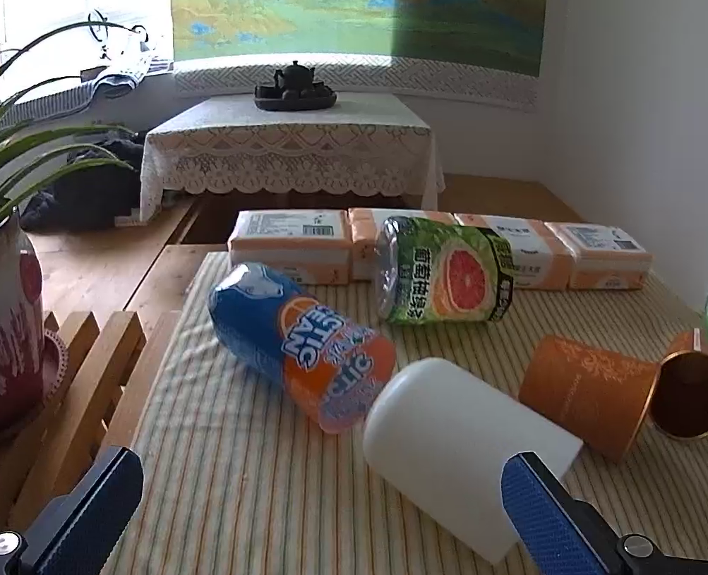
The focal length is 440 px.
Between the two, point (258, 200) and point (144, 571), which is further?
point (258, 200)

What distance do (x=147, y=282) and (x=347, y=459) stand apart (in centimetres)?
88.8

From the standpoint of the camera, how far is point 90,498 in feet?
0.243

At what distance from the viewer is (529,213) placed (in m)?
1.500

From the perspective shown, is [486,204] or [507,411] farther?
[486,204]

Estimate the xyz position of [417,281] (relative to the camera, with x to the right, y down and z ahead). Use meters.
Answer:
(0.046, -0.005, 0.314)

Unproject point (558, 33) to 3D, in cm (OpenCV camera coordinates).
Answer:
(87.9, -109.0, 146.8)

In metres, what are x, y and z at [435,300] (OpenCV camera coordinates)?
(0.061, 0.010, 0.322)

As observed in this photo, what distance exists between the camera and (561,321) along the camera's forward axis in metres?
0.386

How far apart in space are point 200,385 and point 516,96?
5.921ft

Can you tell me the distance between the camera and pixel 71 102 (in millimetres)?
1482

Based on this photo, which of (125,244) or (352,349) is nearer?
(352,349)

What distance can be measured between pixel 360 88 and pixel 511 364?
1546mm

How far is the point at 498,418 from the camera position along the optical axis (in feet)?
0.614

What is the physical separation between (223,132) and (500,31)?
1237 millimetres

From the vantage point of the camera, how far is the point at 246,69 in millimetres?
1516

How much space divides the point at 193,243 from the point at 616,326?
3.737 feet

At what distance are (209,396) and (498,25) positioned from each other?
1791 mm

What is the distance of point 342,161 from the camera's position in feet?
3.447

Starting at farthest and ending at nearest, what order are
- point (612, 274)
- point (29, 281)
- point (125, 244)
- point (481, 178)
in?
point (481, 178) > point (125, 244) > point (612, 274) > point (29, 281)

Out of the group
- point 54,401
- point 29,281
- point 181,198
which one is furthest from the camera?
point 181,198

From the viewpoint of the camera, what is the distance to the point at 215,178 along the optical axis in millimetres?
1055

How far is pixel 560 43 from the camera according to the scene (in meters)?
1.491
